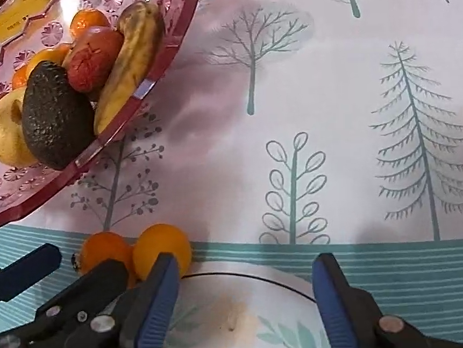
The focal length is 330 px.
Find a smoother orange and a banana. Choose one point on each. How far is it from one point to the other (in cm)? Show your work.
Smoother orange: at (158, 239), depth: about 16.8 cm
Banana: at (141, 23), depth: about 20.6 cm
Offset in the image plane: about 14.4 cm
Depth offset = 20.6 - 16.8 = 3.8 cm
Straight-line distance = sqrt(offset in the image plane^2 + depth offset^2) = sqrt(14.4^2 + 3.8^2) = 14.9 cm
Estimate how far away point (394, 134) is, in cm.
18.5
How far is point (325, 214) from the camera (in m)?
0.177
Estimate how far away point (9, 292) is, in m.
0.154
